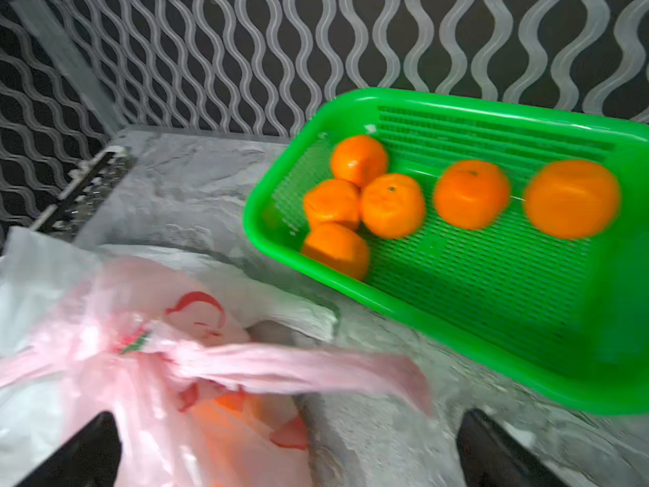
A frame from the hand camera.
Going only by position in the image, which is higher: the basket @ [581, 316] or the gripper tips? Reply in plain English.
The basket @ [581, 316] is higher in the image.

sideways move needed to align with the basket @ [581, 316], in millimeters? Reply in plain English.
Relative to the jaws, the side-to-side position of the basket @ [581, 316] is 273 mm to the right.

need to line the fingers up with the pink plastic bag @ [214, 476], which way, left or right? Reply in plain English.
With the gripper as reference, the pink plastic bag @ [214, 476] sits to the left.

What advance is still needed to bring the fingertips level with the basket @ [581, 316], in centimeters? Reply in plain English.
Along the tool axis, the basket @ [581, 316] sits beyond the tool tip by 20.0 cm.

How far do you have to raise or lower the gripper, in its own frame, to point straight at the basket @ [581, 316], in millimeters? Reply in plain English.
The TCP, moving up or down in the gripper's frame to center on the basket @ [581, 316], needs to go 121 mm down.

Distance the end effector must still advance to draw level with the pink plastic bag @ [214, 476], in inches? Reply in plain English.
The forward offset of the pink plastic bag @ [214, 476] from the gripper's fingertips along the gripper's axis is 2.6 in.

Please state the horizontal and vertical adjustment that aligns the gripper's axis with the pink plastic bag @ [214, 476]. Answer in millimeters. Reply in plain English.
In the gripper's frame, pointing the fingers straight at the pink plastic bag @ [214, 476] calls for a shift of 50 mm to the left and 131 mm down.

